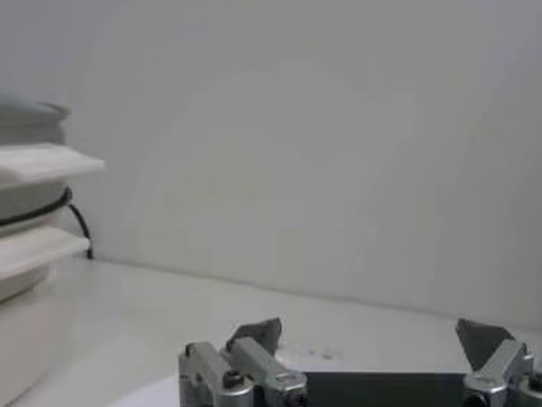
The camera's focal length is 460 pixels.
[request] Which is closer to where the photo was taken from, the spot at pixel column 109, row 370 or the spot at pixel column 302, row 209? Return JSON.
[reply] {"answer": "spot at pixel column 109, row 370"}
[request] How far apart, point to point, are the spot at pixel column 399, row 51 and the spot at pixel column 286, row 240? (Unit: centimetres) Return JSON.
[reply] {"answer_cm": 27.6}
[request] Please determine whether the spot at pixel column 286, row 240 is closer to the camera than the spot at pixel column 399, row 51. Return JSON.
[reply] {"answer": false}
